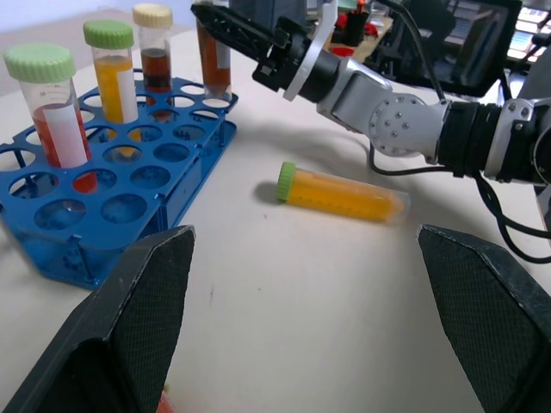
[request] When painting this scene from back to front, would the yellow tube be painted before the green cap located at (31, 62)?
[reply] yes
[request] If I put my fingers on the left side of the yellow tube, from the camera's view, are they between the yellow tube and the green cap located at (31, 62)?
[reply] yes
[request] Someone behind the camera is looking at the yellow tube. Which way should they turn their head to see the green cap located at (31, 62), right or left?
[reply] left
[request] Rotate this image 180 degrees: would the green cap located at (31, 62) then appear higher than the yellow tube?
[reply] no
